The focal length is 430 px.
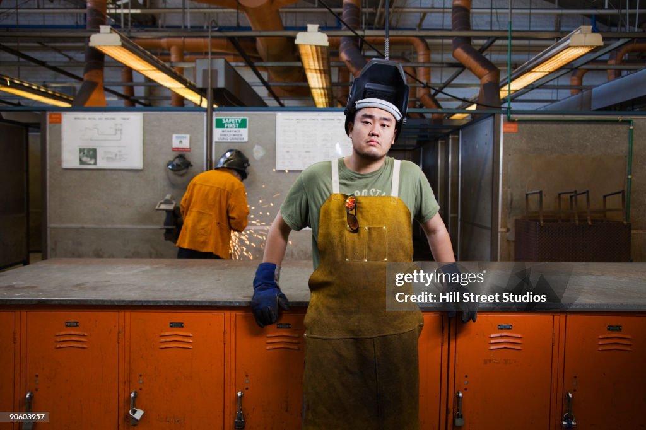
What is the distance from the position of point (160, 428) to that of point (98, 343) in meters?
0.50

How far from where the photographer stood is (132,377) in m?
2.05

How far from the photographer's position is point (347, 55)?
6.27 m

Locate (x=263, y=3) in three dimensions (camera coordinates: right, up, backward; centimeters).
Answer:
(-64, 229, -470)

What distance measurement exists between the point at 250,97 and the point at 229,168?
2.41 m

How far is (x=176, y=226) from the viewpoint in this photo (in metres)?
4.14

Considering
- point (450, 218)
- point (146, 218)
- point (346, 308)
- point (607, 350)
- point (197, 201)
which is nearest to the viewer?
point (346, 308)

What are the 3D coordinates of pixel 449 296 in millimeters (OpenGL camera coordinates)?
(579, -371, -1987)

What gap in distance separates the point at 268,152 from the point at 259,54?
3388mm

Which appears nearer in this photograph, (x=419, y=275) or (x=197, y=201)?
(x=419, y=275)

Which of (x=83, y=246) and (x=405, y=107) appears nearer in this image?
(x=405, y=107)

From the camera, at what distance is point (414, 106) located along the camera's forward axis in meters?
9.77

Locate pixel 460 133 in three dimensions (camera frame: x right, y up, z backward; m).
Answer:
(1.92, 1.13, -6.06)

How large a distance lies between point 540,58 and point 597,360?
317 cm

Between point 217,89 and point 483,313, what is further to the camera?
point 217,89

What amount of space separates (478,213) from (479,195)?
22 cm

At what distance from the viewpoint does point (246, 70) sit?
10.8 meters

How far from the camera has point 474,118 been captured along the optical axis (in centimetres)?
555

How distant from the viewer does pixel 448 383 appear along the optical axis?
6.72ft

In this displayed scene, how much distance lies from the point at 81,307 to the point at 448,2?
9.18 metres

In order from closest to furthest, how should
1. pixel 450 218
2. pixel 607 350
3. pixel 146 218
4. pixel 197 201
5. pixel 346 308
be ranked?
pixel 346 308 < pixel 607 350 < pixel 197 201 < pixel 146 218 < pixel 450 218

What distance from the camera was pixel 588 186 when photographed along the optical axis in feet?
14.6

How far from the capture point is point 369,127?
1634 mm
